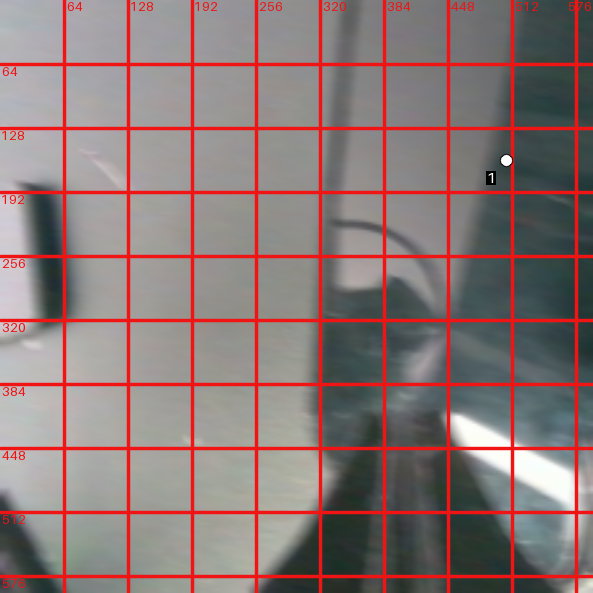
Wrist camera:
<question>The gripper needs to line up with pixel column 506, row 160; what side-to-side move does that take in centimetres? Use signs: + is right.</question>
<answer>1.9</answer>
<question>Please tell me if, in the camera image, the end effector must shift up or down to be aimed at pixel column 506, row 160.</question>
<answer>up</answer>
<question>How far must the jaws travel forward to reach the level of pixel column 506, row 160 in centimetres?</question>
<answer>4.2</answer>
